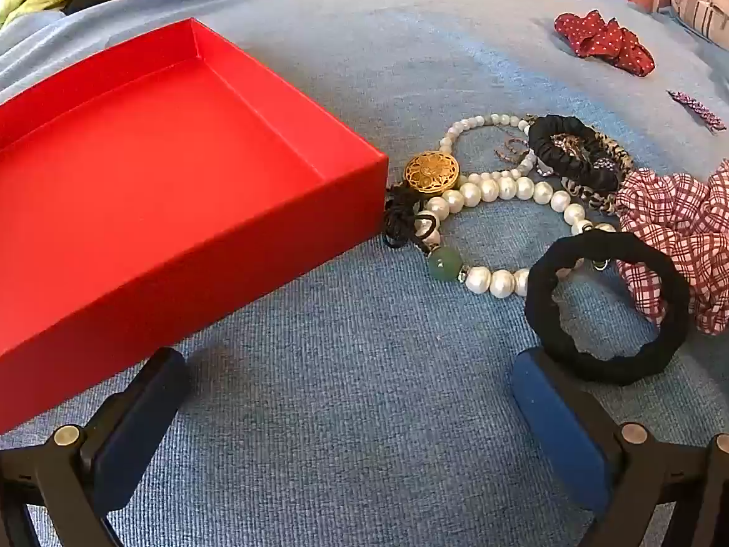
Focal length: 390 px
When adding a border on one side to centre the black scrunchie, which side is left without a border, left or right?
Left.
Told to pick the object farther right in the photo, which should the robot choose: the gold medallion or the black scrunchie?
The black scrunchie.
